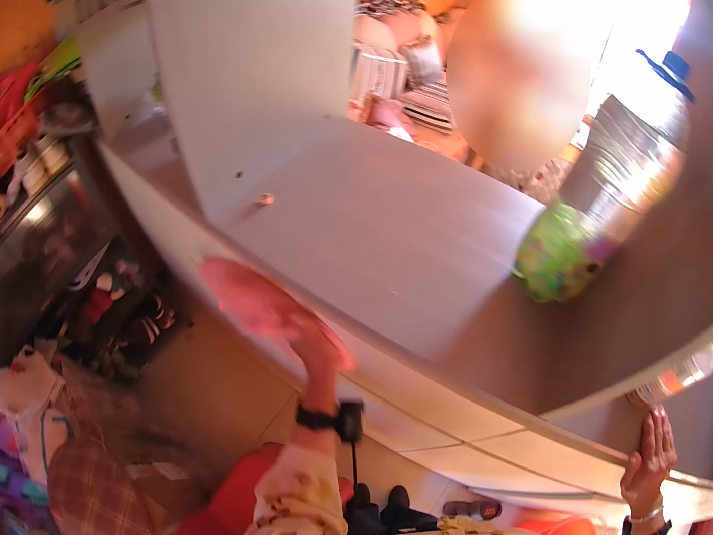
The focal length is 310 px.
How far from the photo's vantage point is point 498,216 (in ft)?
1.475

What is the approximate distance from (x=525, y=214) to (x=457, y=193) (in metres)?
0.126

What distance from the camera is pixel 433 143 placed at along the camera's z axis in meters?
1.731

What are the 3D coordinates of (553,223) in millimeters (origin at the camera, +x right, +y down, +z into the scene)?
(206, -44, 275)

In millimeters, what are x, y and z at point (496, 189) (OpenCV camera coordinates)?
(244, -134, 489)

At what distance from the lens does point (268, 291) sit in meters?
0.390

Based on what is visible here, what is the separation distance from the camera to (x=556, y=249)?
27.6cm

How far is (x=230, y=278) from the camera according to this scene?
397 millimetres

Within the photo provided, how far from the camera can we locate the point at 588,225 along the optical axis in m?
0.228

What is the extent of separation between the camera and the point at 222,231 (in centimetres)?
39.1

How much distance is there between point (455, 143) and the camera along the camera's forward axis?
1.785m

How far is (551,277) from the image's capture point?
0.299 metres

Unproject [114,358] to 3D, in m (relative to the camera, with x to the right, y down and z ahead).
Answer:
(-1.142, 0.446, 1.082)
